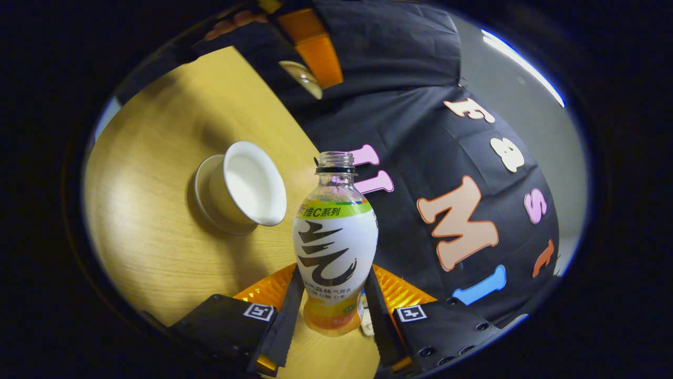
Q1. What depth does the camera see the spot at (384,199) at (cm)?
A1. About 75.3 centimetres.

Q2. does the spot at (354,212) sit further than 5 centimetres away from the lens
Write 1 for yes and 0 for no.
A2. 1

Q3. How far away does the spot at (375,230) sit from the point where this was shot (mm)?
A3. About 116 millimetres.

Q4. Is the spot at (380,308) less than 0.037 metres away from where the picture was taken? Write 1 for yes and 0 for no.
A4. 0

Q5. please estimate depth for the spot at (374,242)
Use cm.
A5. About 11.4 centimetres.

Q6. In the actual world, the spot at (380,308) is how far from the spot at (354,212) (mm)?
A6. About 73 millimetres.

